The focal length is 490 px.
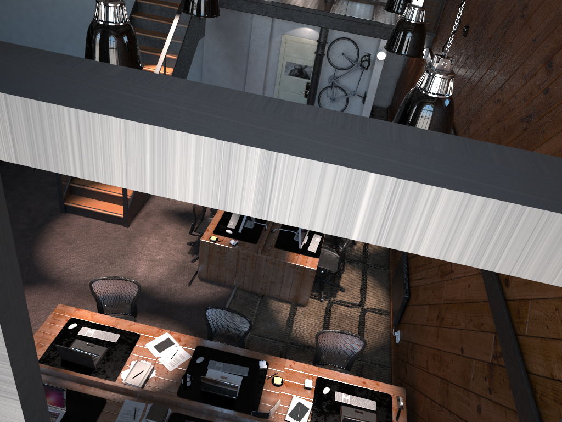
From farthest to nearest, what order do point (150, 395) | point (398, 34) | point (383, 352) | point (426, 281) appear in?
point (383, 352), point (426, 281), point (398, 34), point (150, 395)

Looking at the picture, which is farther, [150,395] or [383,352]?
[383,352]

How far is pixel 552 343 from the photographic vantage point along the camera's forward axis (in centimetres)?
286

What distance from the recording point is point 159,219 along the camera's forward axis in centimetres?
856

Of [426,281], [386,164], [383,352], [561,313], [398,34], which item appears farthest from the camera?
[383,352]

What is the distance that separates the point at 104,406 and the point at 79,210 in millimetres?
4349

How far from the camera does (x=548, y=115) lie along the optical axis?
3600 mm

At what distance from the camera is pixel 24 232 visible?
305 inches

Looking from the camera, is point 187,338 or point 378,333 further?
point 378,333

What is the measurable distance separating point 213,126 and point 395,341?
699 centimetres

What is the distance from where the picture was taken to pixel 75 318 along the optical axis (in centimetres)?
558

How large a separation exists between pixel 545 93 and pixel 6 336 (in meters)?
4.08

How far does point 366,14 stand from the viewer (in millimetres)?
9417

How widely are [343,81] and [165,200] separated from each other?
17.3ft

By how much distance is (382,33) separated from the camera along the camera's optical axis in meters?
9.64

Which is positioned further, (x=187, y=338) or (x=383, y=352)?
(x=383, y=352)

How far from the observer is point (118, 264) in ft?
24.5

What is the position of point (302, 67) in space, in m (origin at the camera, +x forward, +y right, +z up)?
(11.70, 0.51, 3.45)

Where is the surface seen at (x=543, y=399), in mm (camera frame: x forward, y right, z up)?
(2821, 1522, -1093)

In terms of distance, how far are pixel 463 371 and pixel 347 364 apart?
190 centimetres

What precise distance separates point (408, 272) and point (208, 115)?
710 cm

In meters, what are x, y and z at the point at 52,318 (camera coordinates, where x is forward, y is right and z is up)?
(5.54, -2.59, -1.22)

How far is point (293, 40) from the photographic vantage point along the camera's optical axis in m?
11.4
